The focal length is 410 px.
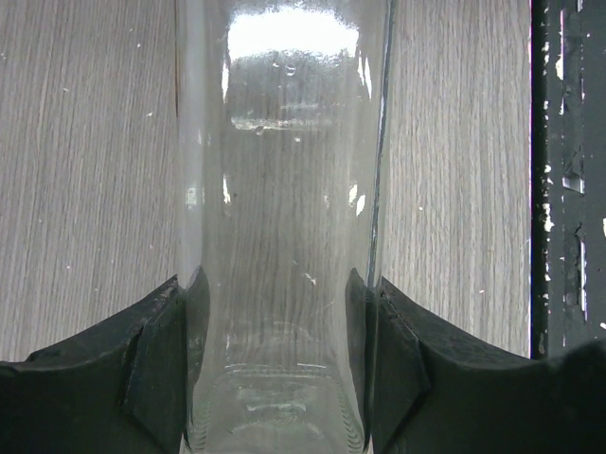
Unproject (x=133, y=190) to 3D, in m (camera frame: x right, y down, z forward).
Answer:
(-0.096, -0.021, 0.228)

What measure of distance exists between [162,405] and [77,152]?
0.626 ft

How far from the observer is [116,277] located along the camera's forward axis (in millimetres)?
222

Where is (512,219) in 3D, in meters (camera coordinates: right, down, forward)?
(0.111, -0.004, 0.221)

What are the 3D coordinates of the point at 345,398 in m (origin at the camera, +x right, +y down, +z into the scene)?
(0.016, 0.065, 0.155)

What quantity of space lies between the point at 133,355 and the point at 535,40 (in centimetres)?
26.1

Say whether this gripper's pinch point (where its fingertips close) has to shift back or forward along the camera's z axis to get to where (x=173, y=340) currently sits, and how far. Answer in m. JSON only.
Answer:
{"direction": "back", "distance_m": 0.047}

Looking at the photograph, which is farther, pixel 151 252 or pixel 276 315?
pixel 151 252

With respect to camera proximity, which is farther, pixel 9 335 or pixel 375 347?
pixel 9 335

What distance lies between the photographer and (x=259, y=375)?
16.4cm

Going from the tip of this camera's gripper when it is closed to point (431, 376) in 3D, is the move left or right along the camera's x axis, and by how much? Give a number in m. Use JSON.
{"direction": "right", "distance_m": 0.030}

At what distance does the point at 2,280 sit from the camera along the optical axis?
223mm

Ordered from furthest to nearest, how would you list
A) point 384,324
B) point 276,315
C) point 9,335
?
point 9,335 → point 276,315 → point 384,324

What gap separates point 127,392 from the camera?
7.2cm

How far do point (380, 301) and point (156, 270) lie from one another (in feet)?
0.497

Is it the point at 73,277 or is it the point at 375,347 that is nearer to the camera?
the point at 375,347

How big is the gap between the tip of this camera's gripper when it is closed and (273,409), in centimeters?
5.2

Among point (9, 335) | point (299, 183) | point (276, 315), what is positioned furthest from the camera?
point (9, 335)

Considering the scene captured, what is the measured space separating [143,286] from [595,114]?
26.3 cm

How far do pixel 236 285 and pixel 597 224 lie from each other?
189 mm

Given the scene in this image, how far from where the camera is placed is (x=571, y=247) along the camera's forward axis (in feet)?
0.720

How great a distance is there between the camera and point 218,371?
170 millimetres

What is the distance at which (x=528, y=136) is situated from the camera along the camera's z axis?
227 millimetres

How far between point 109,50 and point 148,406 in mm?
229

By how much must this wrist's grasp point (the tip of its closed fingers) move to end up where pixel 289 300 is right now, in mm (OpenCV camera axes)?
(4, 13, 26)

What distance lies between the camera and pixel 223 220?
19.8 cm

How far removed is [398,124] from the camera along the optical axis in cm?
23.0
